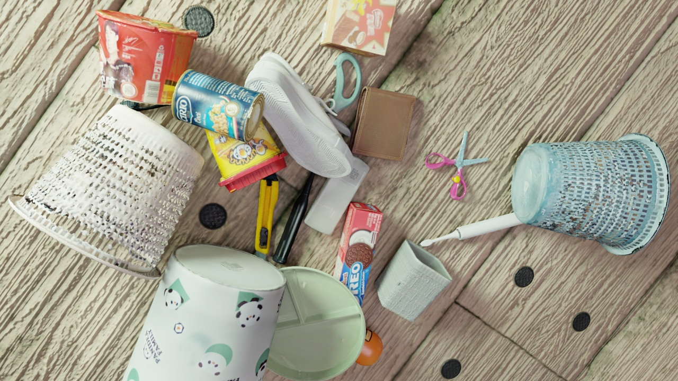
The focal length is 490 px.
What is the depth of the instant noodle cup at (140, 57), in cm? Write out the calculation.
Edge pixels: (98, 35), (197, 35)
Actual size across the view ≈ 14.4 cm
Apparent size = 197 - 98 = 99 px
Depth = focal length × actual size / apparent size = 490 × 14.4 / 99 = 71.3 cm
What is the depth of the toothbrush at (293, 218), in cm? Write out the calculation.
Edge pixels: (313, 173), (278, 263)
Actual size across the view ≈ 17.1 cm
Apparent size = √((313 - 278)² + (263 - 173)²) = 97 px
Depth = focal length × actual size / apparent size = 490 × 17.1 / 97 = 86.4 cm
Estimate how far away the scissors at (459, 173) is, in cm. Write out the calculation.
Edge pixels: (430, 153), (463, 197)
Actual size across the view ≈ 10.5 cm
Apparent size = √((463 - 430)² + (197 - 153)²) = 55 px
Depth = focal length × actual size / apparent size = 490 × 10.5 / 55 = 93.5 cm
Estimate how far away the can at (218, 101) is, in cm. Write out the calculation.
Edge pixels: (174, 90), (261, 120)
Actual size across the view ≈ 13.1 cm
Apparent size = √((261 - 174)² + (120 - 90)²) = 92 px
Depth = focal length × actual size / apparent size = 490 × 13.1 / 92 = 69.8 cm
